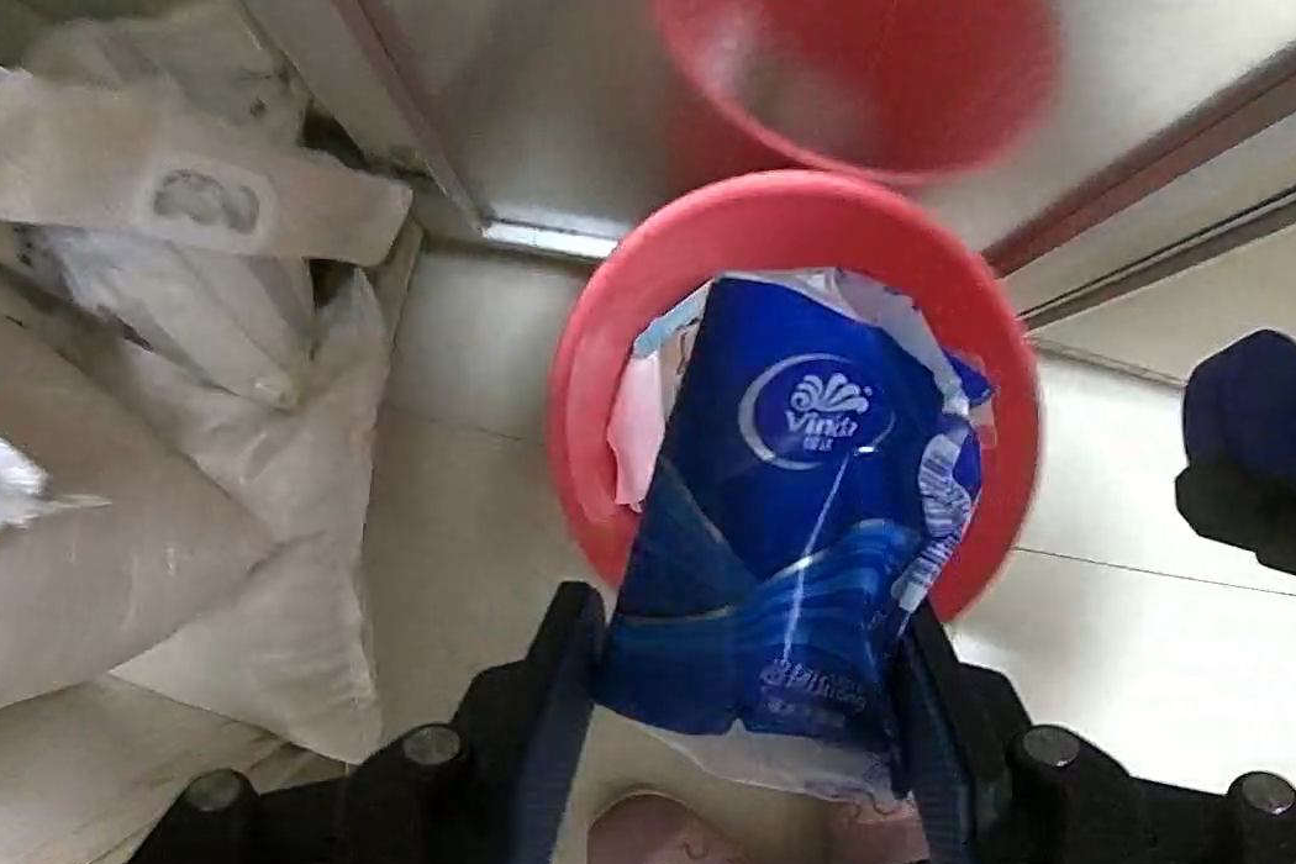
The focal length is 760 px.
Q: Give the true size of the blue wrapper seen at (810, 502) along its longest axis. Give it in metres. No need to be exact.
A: It comes to about 0.07 m.
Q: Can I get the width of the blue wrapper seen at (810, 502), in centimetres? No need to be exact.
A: It measures about 4 cm.
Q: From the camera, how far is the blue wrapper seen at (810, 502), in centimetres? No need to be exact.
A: Looks like 10 cm.
